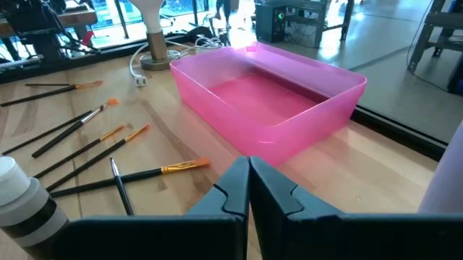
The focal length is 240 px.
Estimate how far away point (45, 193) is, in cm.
18.0
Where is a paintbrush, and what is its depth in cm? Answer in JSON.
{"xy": [111, 102], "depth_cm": 43.1}
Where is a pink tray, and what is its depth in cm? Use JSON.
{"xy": [275, 98], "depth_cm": 41.3}
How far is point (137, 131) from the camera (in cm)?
34.9
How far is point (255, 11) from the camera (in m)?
3.559
